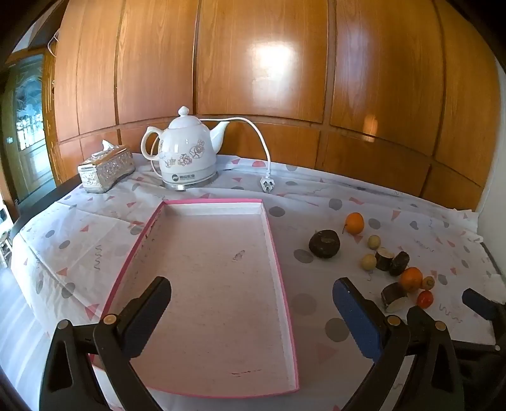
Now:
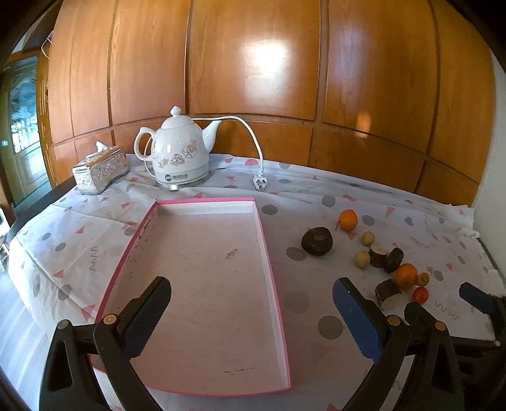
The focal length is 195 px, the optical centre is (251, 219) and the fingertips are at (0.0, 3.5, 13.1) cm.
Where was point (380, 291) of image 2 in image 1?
[386, 295]
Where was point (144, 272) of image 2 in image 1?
[150, 272]
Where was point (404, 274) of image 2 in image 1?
[409, 277]
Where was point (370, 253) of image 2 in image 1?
[376, 256]
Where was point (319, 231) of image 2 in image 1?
[327, 234]
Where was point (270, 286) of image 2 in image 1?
[278, 288]
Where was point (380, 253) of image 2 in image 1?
[386, 257]
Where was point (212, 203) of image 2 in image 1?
[219, 204]
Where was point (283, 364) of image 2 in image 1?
[291, 366]
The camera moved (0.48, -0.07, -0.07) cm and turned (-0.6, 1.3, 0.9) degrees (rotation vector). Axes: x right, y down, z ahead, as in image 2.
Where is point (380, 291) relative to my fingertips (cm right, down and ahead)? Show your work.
Match in image 1: (386, 295)
Lens distortion: too large to triangulate
Estimated depth ≈ 19.7 cm
Right of the camera ≈ 16.7 cm
Down from the camera ≈ 9.3 cm
Offset = (right, down, depth) − fingertips = (16.7, 9.3, 19.7) − (0.0, 3.5, 13.1) = (16.7, 5.8, 6.6) cm
Would the fingertips close on that exact spot? no
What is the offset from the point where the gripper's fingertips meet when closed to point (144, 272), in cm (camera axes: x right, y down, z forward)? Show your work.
Match in image 1: (150, 272)
Lens distortion: too large to triangulate
Estimated depth ≈ 22.9 cm
Right of the camera ≈ -14.5 cm
Down from the camera ≈ 7.1 cm
Offset = (right, down, depth) − fingertips = (-14.5, 7.1, 22.9) − (0.0, 3.5, 13.1) = (-14.5, 3.6, 9.8) cm
Would the fingertips close on that exact spot? no
